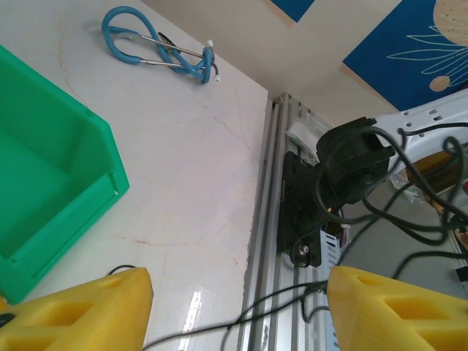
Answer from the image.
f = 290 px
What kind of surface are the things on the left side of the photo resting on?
A white tabletop
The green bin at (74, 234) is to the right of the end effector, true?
no
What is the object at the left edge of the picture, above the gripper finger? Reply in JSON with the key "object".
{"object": "green plastic bin"}
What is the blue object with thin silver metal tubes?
A stethoscope
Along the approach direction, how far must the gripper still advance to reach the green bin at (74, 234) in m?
0.099 m
